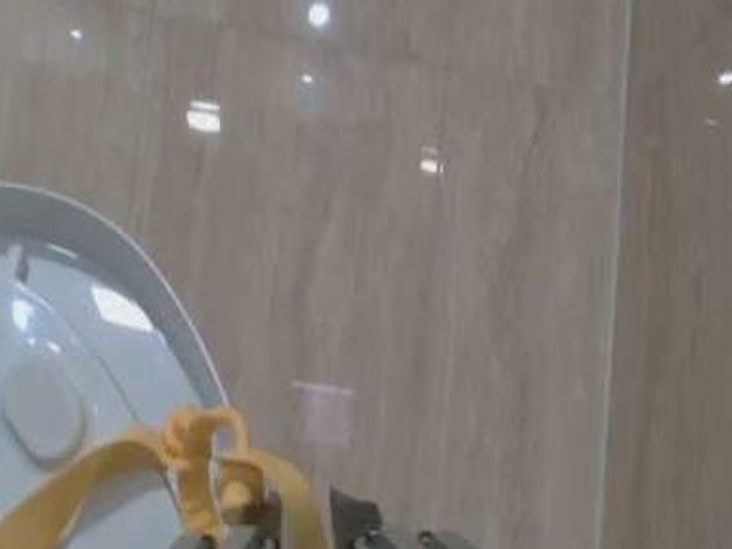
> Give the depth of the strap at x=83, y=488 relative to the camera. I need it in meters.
Roughly 0.231 m from the viewpoint.
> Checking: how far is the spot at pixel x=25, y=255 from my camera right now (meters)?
Maybe 0.334 m.
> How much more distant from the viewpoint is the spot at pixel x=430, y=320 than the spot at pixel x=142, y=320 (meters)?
The spot at pixel x=430, y=320 is farther by 0.302 m.
